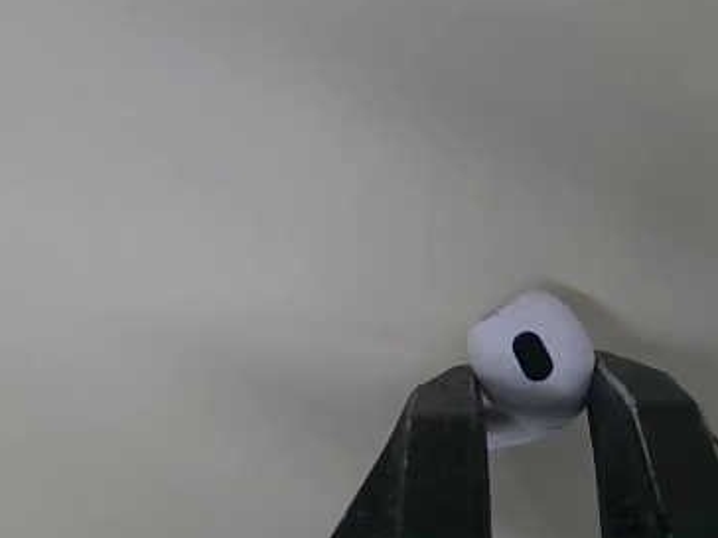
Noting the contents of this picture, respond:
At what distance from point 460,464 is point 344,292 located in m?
0.04

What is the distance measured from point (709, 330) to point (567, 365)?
0.02 meters

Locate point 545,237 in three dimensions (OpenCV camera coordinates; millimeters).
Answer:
(25, -4, 101)

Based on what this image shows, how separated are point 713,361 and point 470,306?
3.5 cm

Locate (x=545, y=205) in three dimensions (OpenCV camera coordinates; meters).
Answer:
(0.025, -0.008, 0.101)

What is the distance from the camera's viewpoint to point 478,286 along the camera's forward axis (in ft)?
0.34

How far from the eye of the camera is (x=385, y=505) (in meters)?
0.07

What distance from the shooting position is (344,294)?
0.11 metres

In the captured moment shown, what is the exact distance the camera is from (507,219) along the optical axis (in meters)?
0.10

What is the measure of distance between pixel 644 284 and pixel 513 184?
0.073 feet

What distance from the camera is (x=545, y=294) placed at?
0.330ft

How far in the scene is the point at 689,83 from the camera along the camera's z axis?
96 millimetres

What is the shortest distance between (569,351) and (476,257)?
0.02m

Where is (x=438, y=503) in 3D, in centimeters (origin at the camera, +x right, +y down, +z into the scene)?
(0.7, 2.1, 6.8)

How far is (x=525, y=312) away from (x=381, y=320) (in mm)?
20

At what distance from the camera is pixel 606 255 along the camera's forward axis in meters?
0.10

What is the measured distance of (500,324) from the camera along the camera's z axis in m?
0.10

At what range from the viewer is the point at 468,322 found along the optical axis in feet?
0.34
